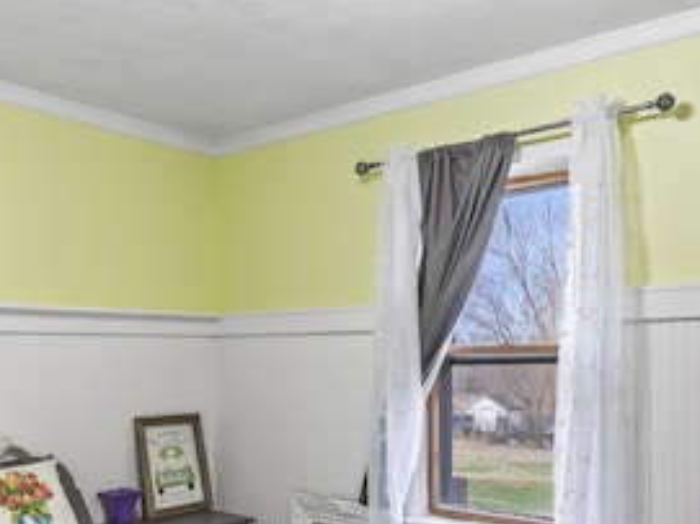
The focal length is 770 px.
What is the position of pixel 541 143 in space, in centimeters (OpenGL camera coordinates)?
(75, 45, -305)

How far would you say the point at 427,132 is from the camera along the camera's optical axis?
341cm

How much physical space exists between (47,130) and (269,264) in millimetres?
1184

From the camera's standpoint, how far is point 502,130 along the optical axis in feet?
10.4

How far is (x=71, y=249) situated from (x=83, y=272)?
0.12 m

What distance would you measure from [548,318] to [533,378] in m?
0.25

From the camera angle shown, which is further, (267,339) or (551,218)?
(267,339)

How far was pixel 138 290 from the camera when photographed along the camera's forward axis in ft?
12.9

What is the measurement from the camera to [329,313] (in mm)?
3667

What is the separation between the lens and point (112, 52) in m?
3.16

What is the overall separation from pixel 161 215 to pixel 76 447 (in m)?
1.25

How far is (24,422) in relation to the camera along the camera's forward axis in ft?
11.2

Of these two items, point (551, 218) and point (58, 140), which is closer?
point (551, 218)

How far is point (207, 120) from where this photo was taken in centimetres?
394

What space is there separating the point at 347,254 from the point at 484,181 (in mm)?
833

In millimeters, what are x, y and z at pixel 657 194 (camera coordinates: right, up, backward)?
(1098, 228, -2730)

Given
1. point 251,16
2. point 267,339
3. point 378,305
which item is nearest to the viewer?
point 251,16

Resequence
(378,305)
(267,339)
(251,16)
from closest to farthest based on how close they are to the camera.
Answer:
(251,16), (378,305), (267,339)

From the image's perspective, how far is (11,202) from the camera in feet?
11.5

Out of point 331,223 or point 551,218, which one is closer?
point 551,218

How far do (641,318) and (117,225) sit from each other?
2516mm

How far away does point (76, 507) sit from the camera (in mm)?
3152

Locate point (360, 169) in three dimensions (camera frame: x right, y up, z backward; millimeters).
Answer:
(54, 403, -3572)
